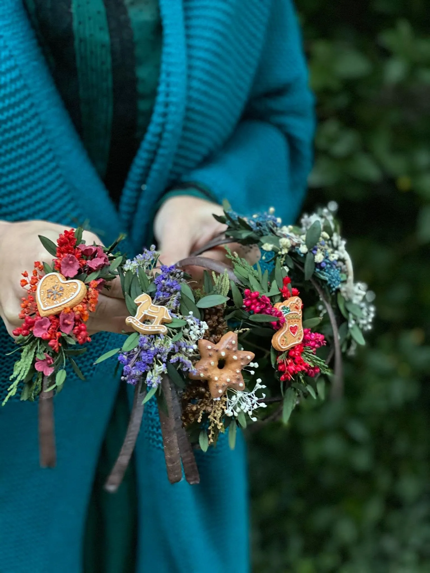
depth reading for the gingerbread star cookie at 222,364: 35.1 inches
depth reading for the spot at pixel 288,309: 35.8 inches
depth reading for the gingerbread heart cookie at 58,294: 33.1 inches
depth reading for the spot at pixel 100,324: 36.0 inches
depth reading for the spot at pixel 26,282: 33.4 inches
